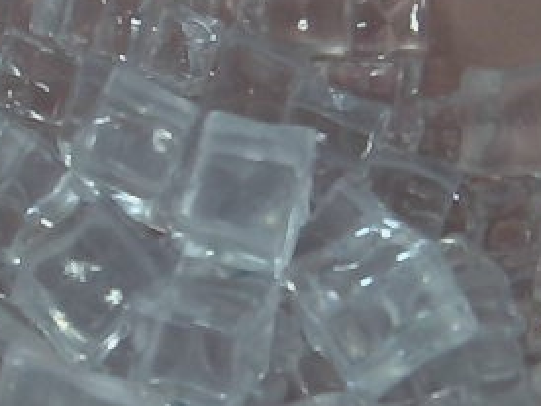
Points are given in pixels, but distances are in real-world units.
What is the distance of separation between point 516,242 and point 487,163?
0.02 meters

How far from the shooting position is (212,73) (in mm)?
216

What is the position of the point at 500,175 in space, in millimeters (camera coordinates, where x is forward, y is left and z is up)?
(210, -50, 6)

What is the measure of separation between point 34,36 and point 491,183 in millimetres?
107

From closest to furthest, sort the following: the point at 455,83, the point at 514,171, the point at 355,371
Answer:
the point at 355,371, the point at 514,171, the point at 455,83

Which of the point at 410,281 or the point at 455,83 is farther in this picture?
the point at 455,83

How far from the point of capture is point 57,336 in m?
0.16

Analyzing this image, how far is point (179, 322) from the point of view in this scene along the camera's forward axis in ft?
0.52

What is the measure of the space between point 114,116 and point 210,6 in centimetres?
5.3

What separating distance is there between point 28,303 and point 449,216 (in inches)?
3.78

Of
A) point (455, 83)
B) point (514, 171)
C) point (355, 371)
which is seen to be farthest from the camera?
point (455, 83)

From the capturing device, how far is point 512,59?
0.23m

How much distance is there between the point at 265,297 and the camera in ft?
0.54

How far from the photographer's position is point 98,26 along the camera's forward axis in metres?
0.21

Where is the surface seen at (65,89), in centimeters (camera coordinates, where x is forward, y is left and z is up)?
(20.3, 4.6, 2.6)

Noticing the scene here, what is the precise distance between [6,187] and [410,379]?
0.275 feet

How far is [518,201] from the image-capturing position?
0.21 meters

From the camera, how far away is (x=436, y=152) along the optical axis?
215 millimetres

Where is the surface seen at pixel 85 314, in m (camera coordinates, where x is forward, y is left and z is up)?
(0.164, 0.034, -0.020)

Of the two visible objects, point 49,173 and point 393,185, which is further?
point 393,185

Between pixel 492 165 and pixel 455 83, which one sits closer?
pixel 492 165

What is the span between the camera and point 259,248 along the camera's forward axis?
16.8 centimetres

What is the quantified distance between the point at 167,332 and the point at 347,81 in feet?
0.30
